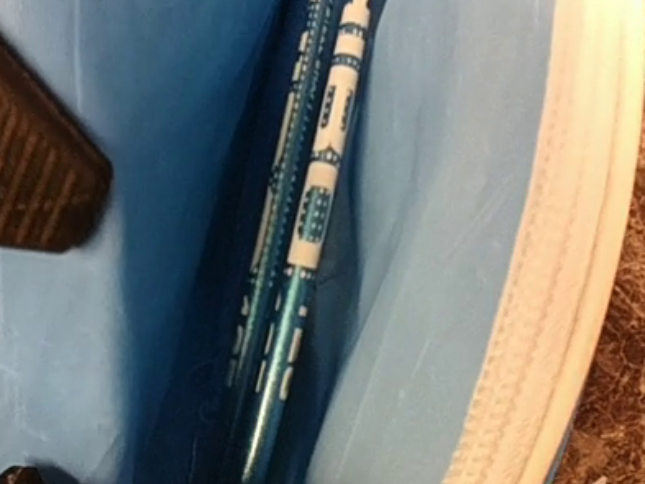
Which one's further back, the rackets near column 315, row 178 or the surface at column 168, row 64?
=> Between the rackets near column 315, row 178 and the surface at column 168, row 64, the more distant from the lens is the rackets near column 315, row 178.
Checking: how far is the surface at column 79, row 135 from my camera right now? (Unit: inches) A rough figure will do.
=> The distance between the lens and the surface at column 79, row 135 is 3 in.
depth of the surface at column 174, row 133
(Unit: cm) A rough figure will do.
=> The surface at column 174, row 133 sits 9 cm from the camera.
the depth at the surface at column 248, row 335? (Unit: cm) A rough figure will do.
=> The surface at column 248, row 335 is at a depth of 12 cm.
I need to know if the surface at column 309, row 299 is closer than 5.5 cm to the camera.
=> no
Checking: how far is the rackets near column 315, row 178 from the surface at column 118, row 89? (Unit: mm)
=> The actual distance between the rackets near column 315, row 178 and the surface at column 118, row 89 is close to 53 mm.
